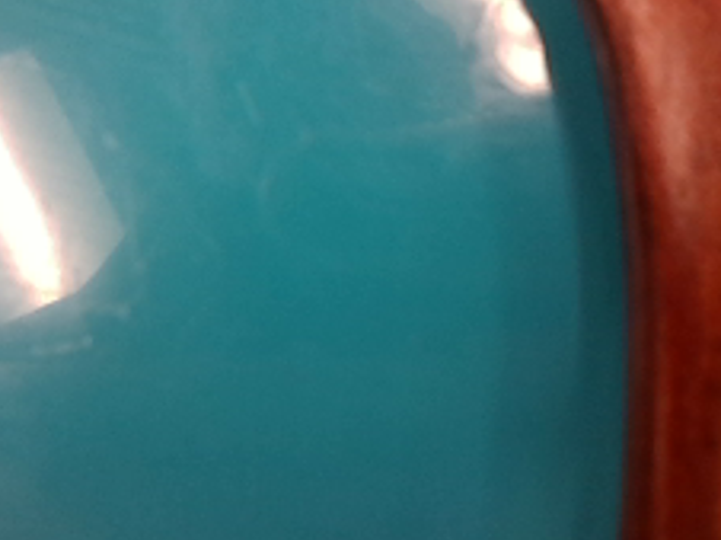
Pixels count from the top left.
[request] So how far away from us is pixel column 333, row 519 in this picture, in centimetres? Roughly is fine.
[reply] 7 cm
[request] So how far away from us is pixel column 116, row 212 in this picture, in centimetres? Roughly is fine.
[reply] 7 cm
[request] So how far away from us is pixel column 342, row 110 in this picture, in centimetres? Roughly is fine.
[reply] 7 cm
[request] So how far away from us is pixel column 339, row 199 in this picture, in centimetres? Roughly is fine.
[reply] 7 cm
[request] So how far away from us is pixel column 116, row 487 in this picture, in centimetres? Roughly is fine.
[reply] 7 cm
